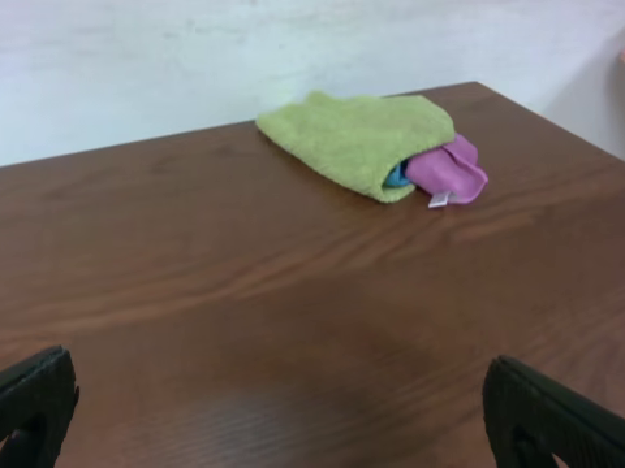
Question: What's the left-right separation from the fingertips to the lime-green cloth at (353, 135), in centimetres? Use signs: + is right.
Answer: 8.8

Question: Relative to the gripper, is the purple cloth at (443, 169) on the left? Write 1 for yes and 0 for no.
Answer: 0

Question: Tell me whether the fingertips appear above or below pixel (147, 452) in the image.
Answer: above

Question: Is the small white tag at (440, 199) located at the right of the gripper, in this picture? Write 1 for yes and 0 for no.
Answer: 1

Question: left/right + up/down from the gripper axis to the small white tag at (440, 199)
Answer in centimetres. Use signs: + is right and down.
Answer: (17.0, 8.1)

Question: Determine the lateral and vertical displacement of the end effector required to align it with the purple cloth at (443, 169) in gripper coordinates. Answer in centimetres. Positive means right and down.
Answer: (17.9, 5.7)

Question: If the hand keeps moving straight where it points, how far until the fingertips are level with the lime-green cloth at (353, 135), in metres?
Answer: 0.427

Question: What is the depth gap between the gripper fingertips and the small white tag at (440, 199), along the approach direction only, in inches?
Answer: 13.6

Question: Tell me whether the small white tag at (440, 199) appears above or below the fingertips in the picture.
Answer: above

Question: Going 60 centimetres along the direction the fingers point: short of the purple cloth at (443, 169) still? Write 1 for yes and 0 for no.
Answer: 0

